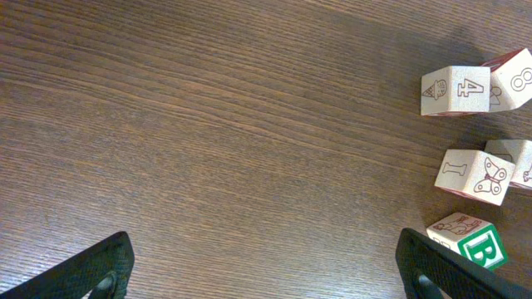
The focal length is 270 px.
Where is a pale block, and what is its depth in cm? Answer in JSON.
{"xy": [455, 86], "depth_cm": 17.6}
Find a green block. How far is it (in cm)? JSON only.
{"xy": [480, 247], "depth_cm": 18.1}
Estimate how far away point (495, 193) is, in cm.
18.1
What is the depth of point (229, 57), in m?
0.194
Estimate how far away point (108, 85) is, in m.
0.187
